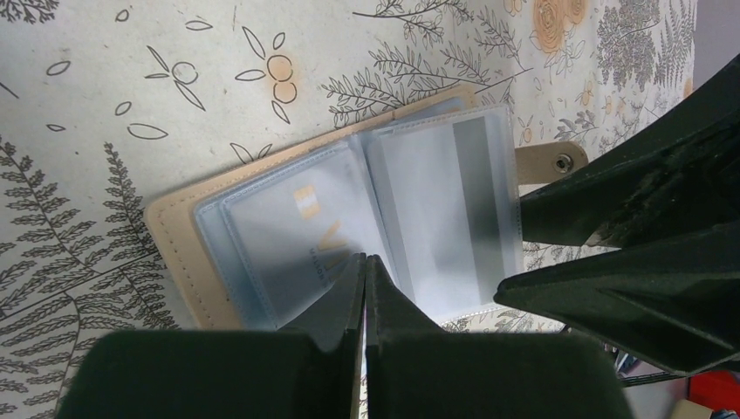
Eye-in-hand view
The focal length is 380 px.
**Question:** Depth of the surface at (220, 317) from the viewer? A rough figure will do. Don't use digits.
**Answer:** one hundred twenty-four millimetres

**Question:** How far into the scene is the table @ (131, 70), counting from the camera? A rough figure will do. Don't use digits.
**Answer:** one hundred three millimetres

**Question:** I'm trying to figure out if the surface at (308, 241) or the card holder @ (174, 236) is closer to the camera. Which?
**Answer:** the card holder @ (174, 236)

**Question:** What distance is the surface at (298, 19) from the camera at? A rough figure will do. Don't use digits.
**Answer:** one hundred thirty-two millimetres

**Question:** Report the depth value at the surface at (459, 146). A rough figure will do. Don't use digits.
**Answer:** one hundred fifty-three millimetres

